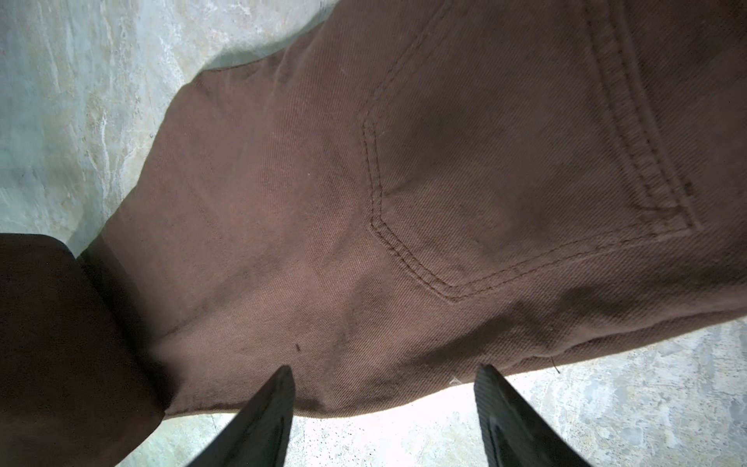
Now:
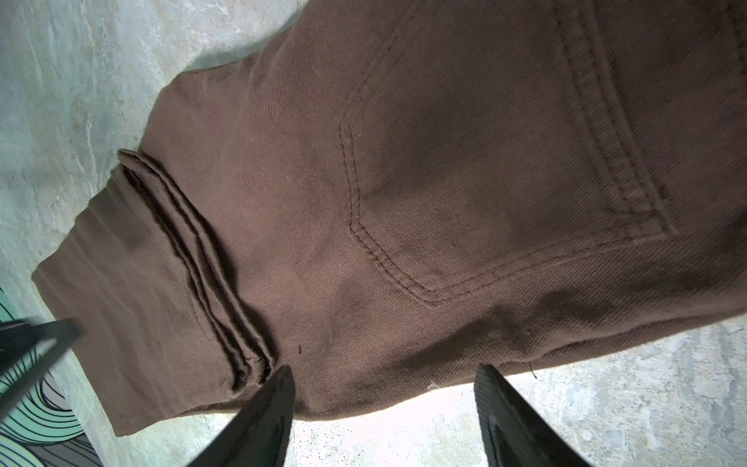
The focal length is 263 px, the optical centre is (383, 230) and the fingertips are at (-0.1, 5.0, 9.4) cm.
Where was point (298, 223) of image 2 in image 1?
[318, 220]
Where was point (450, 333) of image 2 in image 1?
[471, 329]
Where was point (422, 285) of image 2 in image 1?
[444, 281]
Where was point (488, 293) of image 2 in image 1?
[509, 289]
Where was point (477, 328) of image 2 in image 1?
[498, 324]
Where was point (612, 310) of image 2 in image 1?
[637, 305]
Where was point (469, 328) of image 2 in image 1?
[490, 324]
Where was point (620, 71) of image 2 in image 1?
[648, 70]
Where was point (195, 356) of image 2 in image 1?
[202, 354]
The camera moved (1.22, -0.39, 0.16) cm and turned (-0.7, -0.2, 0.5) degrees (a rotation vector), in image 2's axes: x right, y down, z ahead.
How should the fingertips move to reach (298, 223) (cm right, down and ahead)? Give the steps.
Match in image 1: (318, 220)
Lens distortion: small
Corrected for the turn = (318, 220) rotated by (0.7, 0.2, -0.5) degrees = (319, 217)
Disparity in x = 319 - 298 = 21 px
Pixels from centre = 319 - 383 = -64 px
Depth = (focal length * move right - pixels from centre * move ahead) / disparity = (263 * 1.22 - (-64) * 0.16) / 21 = (320.86 - (-10.24)) / 21 = 331.1 / 21 = 15.8 cm
Right of the camera = (x - centre x) * depth / focal length = (298 - 383) * 15.8 / 263 = -5.1 cm
Down from the camera = (y - centre y) * depth / focal length = (223 - 230) * 15.8 / 263 = -0.4 cm
From the fingertips = (right, down, depth) - fingertips = (-5.1, -0.4, 15.8) - (-0.1, 5.0, 9.4) = (-5.0, -5.4, 6.4) cm
Between the fingers? no
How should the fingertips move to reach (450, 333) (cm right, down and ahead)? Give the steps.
Match in image 1: (471, 329)
Lens distortion: small
Corrected for the turn = (471, 329) rotated by (0.7, 0.2, -0.5) degrees = (472, 325)
Disparity in x = 472 - 450 = 22 px
Pixels from centre = 472 - 383 = 89 px
Depth = (focal length * move right - pixels from centre * move ahead) / disparity = (263 * 1.22 - 89 * 0.16) / 22 = (320.86 - 14.24) / 22 = 306.62 / 22 = 13.9 cm
Right of the camera ~ 3.6 cm
Down from the camera ~ 5.2 cm
From the fingertips = (right, down, depth) - fingertips = (3.6, 5.2, 13.9) - (-0.1, 5.0, 9.4) = (3.7, 0.2, 4.5) cm
Between the fingers? no
